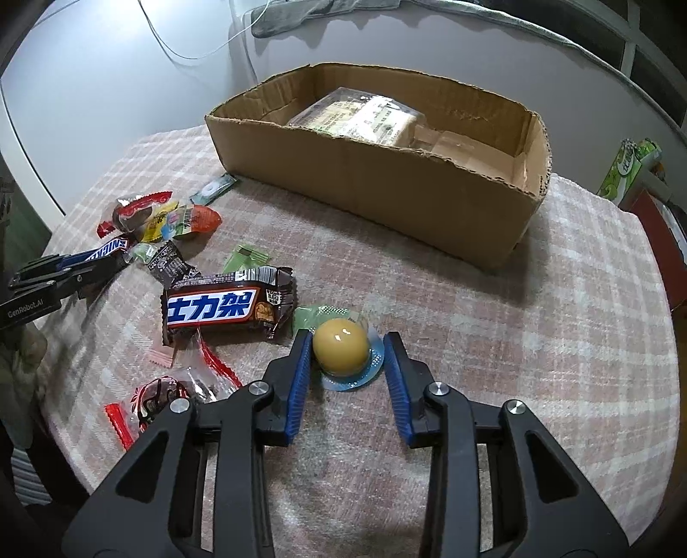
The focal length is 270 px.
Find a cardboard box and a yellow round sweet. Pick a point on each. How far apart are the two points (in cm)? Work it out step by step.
Cardboard box: pixel (451, 198), depth ≈ 12.0 cm
Yellow round sweet: pixel (339, 341), depth ≈ 11.1 cm
Difference across the image ≈ 8.6 cm
Depth difference = 12.0 - 11.1 = 0.9 cm
Straight-line distance = sqrt(difference across the image^2 + depth difference^2) = sqrt(8.6^2 + 0.9^2) = 8.6 cm
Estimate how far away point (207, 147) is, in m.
0.27
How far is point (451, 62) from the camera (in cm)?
42.9
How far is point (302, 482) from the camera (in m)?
0.09
